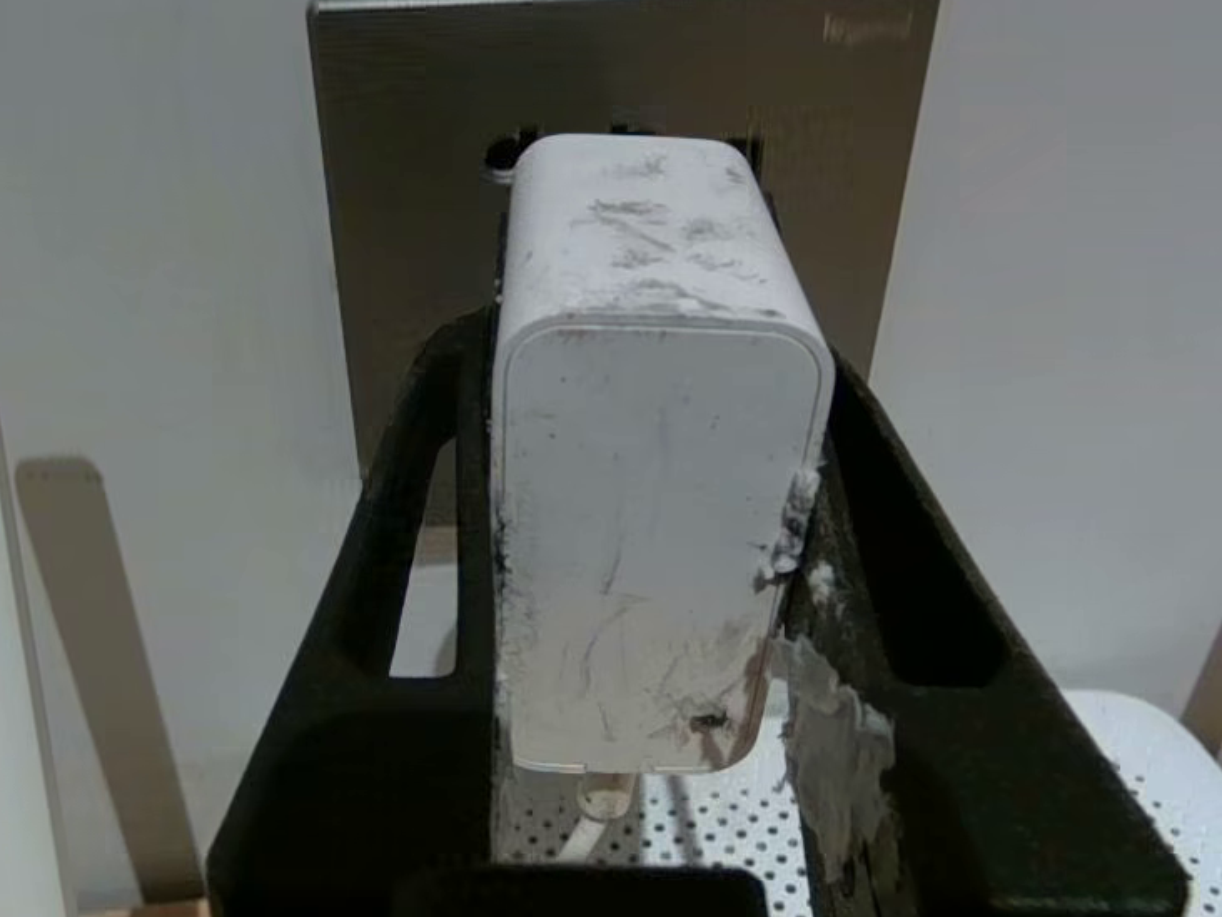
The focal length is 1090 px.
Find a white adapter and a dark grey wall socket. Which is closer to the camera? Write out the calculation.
White adapter: pixel (651, 486), depth ≈ 10.2 cm
Dark grey wall socket: pixel (398, 136), depth ≈ 15.6 cm
Compare the depths: 10.2 < 15.6
Answer: white adapter
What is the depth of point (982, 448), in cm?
20.8
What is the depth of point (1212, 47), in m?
0.17
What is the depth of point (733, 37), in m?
0.15
